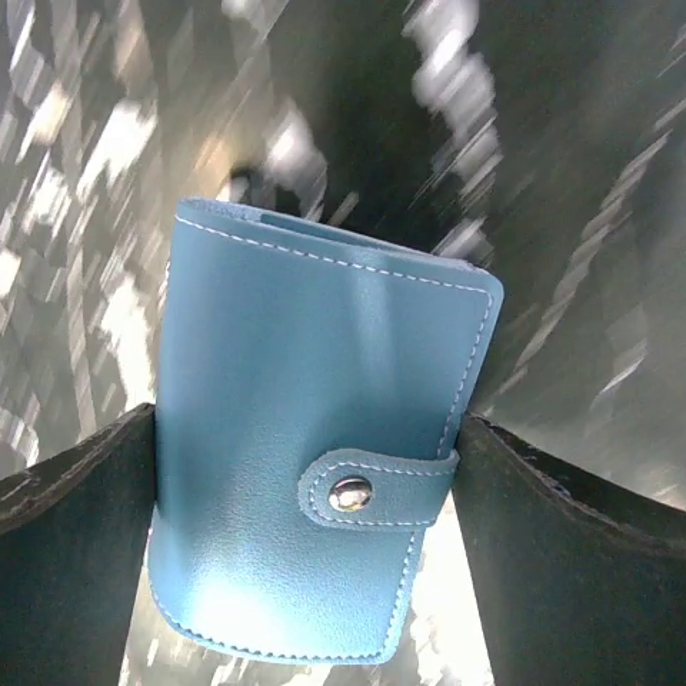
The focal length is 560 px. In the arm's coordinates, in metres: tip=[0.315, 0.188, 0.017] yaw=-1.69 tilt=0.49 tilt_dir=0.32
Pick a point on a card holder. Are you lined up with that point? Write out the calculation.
Card holder: at (322, 353)
Going straight down, the gripper lands at: (306, 422)
Error right in the image ≈ 0.008 m
Error up in the image ≈ 0.028 m
Image right, in the arm's axes = (cos(yaw), sin(yaw)) = (cos(-1.69), sin(-1.69)) = (-0.119, -0.993)
Image up, in the arm's axes = (-sin(yaw), cos(yaw)) = (0.993, -0.119)
Move = error right × image right + error up × image up = 0.008 × (-0.119, -0.993) + 0.028 × (0.993, -0.119) = (0.027, -0.011) m
Target = tip + move = (0.315, 0.188) + (0.027, -0.011) = (0.342, 0.177) m
Distance to move = √(0.027² + (-0.011)²) = 0.029 m
Lined up (within 0.02 m)? 0.029 ≥ 0.02, so no
